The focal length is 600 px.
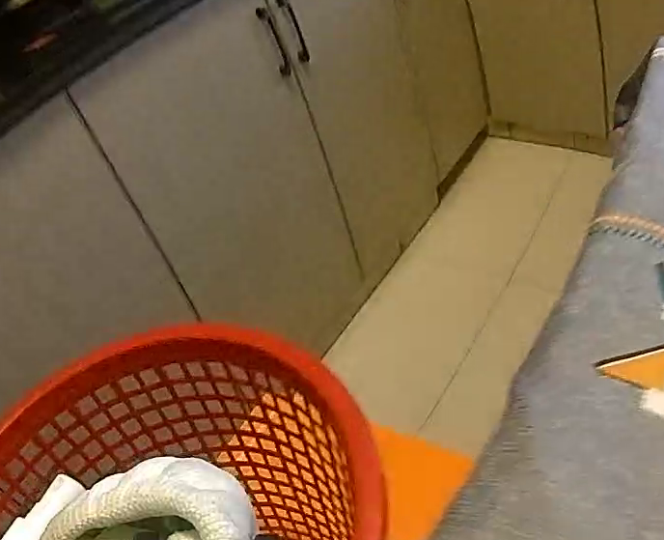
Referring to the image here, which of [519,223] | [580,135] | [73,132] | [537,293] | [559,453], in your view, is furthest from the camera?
[580,135]

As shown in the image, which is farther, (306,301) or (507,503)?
(306,301)

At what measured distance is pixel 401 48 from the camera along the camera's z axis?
1237 millimetres

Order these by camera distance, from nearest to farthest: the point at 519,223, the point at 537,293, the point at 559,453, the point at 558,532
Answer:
the point at 558,532
the point at 559,453
the point at 537,293
the point at 519,223

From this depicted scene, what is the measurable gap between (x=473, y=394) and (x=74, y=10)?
3.133ft

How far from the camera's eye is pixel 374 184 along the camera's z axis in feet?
4.082

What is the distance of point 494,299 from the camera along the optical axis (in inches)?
49.02

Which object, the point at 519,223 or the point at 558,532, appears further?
the point at 519,223

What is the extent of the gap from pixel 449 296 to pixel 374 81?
0.474 m

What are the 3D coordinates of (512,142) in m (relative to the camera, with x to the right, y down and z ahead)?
(0.543, -0.390, 1.680)

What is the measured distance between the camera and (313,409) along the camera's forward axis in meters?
0.230

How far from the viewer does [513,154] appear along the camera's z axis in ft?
5.346

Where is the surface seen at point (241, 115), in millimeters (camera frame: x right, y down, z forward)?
(-129, -241, 890)

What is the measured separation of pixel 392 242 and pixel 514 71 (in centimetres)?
65.2

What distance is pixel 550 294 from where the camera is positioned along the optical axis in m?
1.224

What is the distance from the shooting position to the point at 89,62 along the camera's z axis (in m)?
0.660

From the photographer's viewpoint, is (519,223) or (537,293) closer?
(537,293)

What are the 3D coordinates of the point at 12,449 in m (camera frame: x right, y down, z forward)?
(-0.156, 0.085, 0.250)

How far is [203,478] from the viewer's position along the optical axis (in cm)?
11.2

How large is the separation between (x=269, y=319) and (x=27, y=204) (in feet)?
1.678

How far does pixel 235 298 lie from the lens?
37.61 inches

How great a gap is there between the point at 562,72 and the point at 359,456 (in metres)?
1.523

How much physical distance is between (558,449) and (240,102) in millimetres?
799
